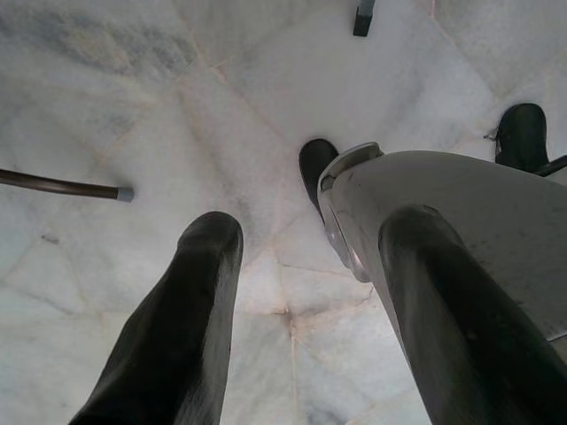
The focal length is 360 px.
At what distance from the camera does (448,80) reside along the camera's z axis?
0.547m

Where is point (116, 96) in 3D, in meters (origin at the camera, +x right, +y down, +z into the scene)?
(-0.276, -0.192, 0.565)

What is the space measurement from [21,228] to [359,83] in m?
0.635

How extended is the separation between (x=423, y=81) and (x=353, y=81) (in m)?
0.107

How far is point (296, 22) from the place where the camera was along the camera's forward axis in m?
0.531

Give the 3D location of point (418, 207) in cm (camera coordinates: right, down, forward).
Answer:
(3.6, -0.3, 9.8)

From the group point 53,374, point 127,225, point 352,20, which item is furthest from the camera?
point 53,374

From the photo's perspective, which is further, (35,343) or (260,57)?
(35,343)

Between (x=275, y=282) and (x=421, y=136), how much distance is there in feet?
1.126

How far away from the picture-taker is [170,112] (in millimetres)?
568

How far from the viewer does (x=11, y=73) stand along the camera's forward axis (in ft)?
1.842

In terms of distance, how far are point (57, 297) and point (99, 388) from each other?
0.729 meters

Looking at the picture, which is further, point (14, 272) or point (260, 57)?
point (14, 272)

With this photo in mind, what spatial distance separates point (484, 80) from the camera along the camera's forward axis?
1.790 ft

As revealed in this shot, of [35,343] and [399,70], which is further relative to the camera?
[35,343]

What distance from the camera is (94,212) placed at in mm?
617

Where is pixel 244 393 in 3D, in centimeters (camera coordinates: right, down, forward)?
(-8.4, 34.3, 69.1)

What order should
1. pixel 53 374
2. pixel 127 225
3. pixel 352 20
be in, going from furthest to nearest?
pixel 53 374
pixel 127 225
pixel 352 20

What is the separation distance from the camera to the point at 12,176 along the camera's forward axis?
506 millimetres

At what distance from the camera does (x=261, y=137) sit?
57.4 centimetres

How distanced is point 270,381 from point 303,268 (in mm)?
238

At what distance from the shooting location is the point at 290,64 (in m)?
0.546

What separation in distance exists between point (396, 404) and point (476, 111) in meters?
0.545
